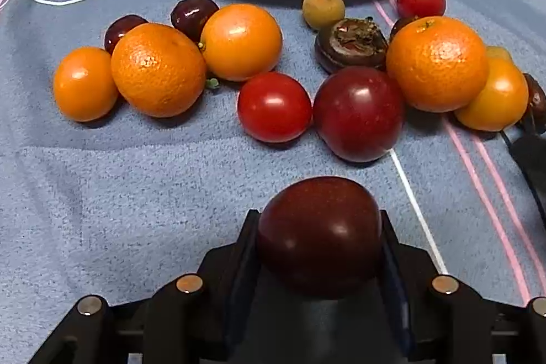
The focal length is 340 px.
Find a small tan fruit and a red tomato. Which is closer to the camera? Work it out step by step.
Small tan fruit: at (323, 9), depth ≈ 17.3 cm
Red tomato: at (274, 106), depth ≈ 13.0 cm
Compare the depths: 13.0 < 17.3
Closer: red tomato
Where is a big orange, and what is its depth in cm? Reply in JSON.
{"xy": [437, 64], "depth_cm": 12.2}
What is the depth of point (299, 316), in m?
0.11
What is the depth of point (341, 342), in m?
0.11
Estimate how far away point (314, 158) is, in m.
0.14
